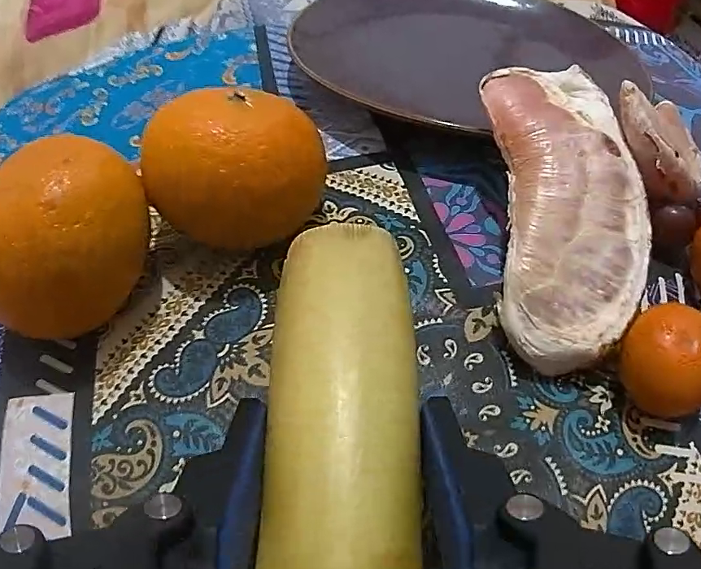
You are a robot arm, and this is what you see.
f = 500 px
distance from camera to the surface at (x=215, y=559) ... 6.8 centimetres.
distance from camera to the surface at (x=22, y=316) ... 12.5 centimetres.
distance from camera to the surface at (x=137, y=367) ... 14.3 centimetres.
